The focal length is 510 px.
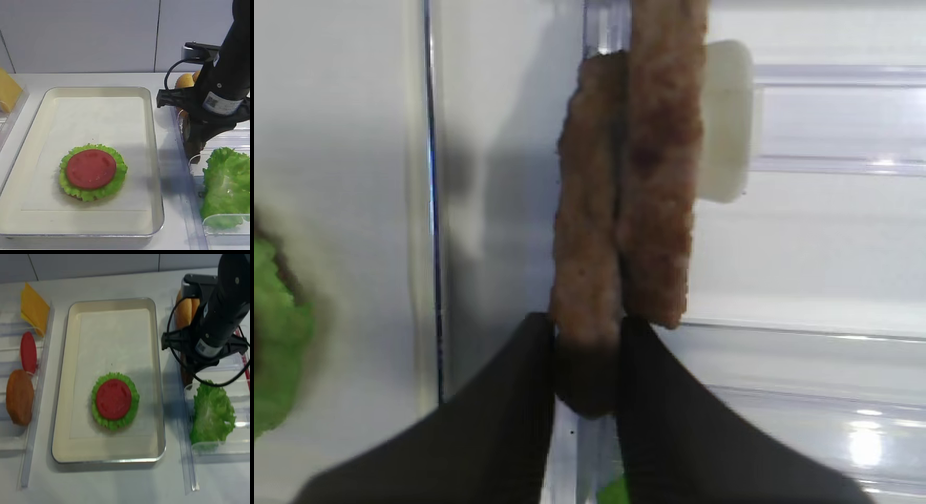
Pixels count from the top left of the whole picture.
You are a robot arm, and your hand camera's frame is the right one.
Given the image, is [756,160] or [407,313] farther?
[407,313]

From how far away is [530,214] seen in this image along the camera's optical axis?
0.192 m

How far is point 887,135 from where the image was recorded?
0.558ft

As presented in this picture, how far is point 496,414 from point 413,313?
0.470ft

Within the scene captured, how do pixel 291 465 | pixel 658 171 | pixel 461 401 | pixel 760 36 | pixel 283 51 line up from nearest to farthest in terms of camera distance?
1. pixel 461 401
2. pixel 658 171
3. pixel 760 36
4. pixel 283 51
5. pixel 291 465

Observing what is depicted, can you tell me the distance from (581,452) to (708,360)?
0.065 metres

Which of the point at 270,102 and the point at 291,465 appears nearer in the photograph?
the point at 270,102

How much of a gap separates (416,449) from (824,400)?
0.171 metres

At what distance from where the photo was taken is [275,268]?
0.624 feet

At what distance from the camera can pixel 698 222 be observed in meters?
0.185

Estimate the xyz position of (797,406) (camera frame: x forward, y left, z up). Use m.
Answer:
(0.194, -0.077, -0.064)

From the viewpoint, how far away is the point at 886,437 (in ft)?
0.629

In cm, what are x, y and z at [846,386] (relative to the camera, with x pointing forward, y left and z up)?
(19.0, -9.3, -5.5)

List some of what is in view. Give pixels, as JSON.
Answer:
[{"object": "clear bins", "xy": [842, 420]}]

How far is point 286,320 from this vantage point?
0.633 ft

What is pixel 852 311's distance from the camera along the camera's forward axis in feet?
0.603

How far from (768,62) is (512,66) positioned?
8.7 centimetres

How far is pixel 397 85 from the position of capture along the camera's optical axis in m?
0.187
